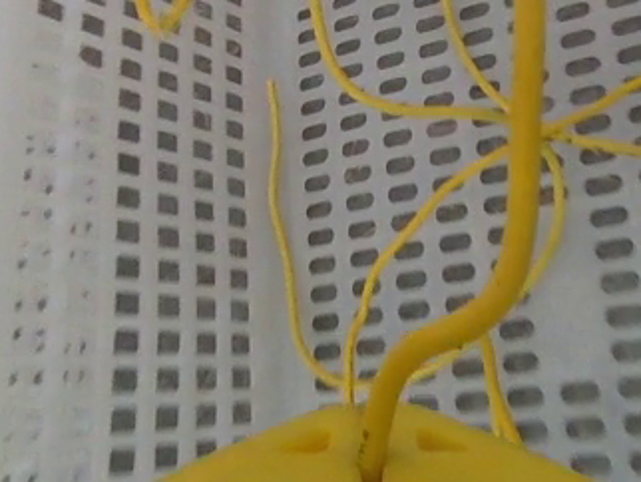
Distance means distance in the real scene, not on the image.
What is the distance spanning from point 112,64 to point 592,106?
5.72 inches

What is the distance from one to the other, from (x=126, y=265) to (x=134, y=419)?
4.2cm

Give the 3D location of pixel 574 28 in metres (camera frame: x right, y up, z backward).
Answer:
(0.079, 0.066, -0.231)

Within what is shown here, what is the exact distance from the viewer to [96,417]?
0.708 ft

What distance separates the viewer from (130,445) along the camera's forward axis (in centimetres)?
22.1

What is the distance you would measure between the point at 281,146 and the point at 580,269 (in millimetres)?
113

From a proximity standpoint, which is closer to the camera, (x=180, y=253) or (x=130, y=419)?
(x=130, y=419)

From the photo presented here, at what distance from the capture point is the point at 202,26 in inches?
10.39

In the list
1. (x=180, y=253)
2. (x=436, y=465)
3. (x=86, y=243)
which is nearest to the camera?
(x=436, y=465)

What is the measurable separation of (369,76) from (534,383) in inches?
4.52

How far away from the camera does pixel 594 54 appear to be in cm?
22.7

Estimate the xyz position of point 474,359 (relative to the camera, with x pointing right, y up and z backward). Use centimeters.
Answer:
(4.6, -3.5, -23.2)

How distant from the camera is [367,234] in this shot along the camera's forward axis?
0.845 ft

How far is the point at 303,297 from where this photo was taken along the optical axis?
0.265 m

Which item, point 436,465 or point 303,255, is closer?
point 436,465

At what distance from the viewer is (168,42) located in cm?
25.3

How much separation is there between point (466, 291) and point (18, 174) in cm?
13.1

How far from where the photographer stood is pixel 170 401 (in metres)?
0.233

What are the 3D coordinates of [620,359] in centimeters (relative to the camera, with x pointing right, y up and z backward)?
(8.2, -3.2, -21.3)

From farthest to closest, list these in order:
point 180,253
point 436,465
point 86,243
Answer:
1. point 180,253
2. point 86,243
3. point 436,465

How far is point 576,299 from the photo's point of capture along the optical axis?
0.220 meters

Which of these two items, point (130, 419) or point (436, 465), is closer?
point (436, 465)

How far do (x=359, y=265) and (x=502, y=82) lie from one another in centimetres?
7.5
